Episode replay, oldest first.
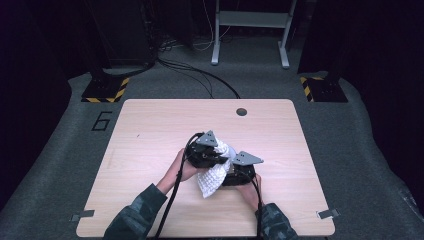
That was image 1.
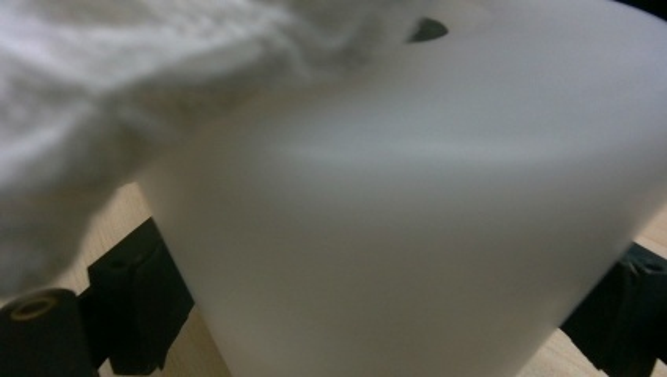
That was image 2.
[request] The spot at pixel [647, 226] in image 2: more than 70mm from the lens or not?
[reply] yes
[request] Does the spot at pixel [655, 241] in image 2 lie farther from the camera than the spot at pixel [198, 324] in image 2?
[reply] yes
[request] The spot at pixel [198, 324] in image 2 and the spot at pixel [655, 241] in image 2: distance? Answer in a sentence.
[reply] A string stretched from the spot at pixel [198, 324] in image 2 to the spot at pixel [655, 241] in image 2 would measure 221mm.
